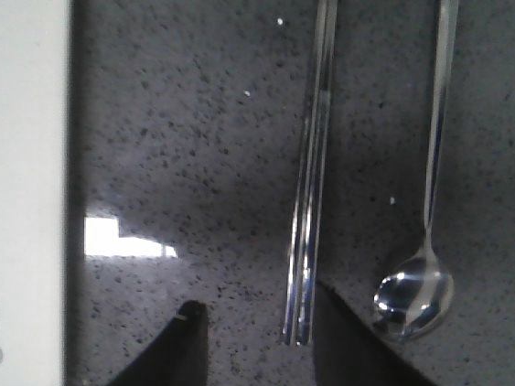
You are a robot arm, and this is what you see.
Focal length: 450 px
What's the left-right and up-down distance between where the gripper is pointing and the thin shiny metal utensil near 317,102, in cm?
Approximately 2.3 cm to the right and 4.6 cm up.
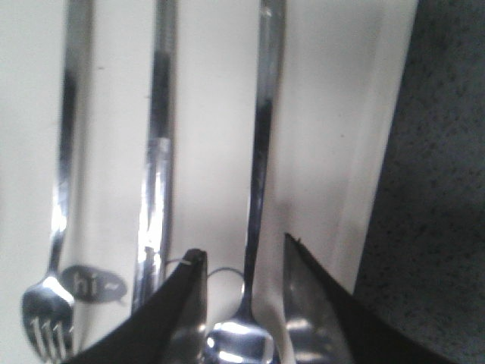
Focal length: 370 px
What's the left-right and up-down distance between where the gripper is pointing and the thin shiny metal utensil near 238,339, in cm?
Approximately 0.4 cm to the left and 5.8 cm down.
